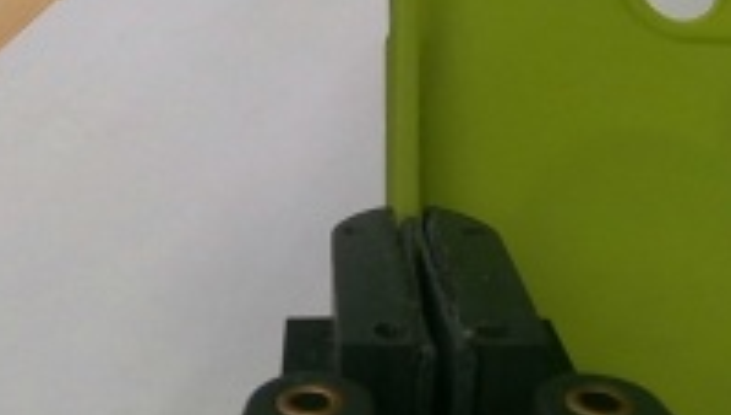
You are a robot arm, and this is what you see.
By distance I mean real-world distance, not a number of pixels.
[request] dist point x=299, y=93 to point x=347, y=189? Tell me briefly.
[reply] 55 millimeters or so.
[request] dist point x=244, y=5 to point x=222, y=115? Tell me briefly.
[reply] 65 millimeters or so.
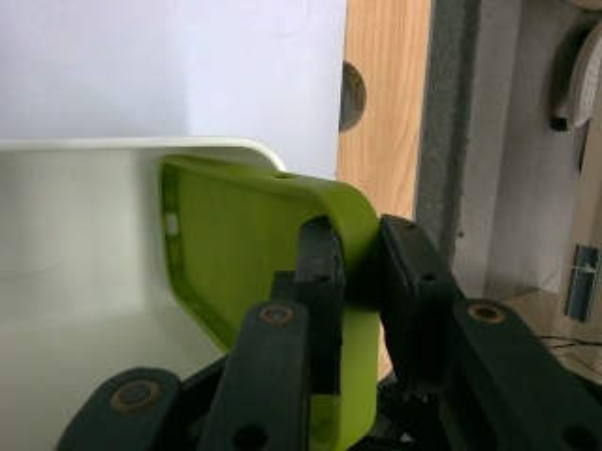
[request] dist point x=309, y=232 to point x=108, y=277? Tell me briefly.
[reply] 156 millimeters or so.
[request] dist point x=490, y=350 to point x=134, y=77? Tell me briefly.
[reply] 199 millimeters or so.
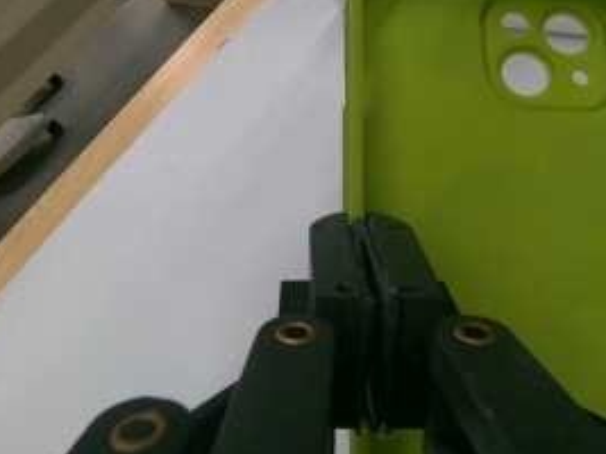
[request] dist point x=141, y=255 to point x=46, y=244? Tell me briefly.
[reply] 112 millimeters or so.
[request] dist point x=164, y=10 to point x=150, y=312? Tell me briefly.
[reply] 1995 millimeters or so.
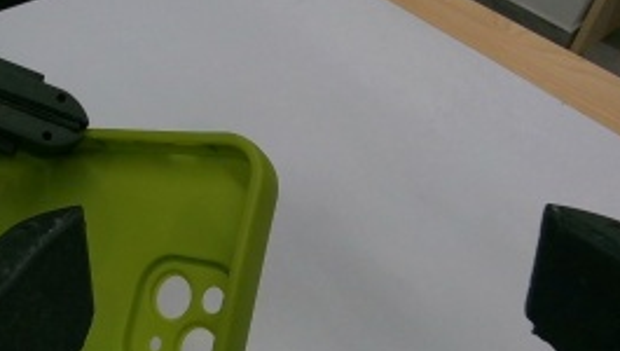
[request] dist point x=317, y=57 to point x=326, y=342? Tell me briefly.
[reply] 254 millimeters or so.
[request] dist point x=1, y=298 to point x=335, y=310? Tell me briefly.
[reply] 240 millimeters or so.
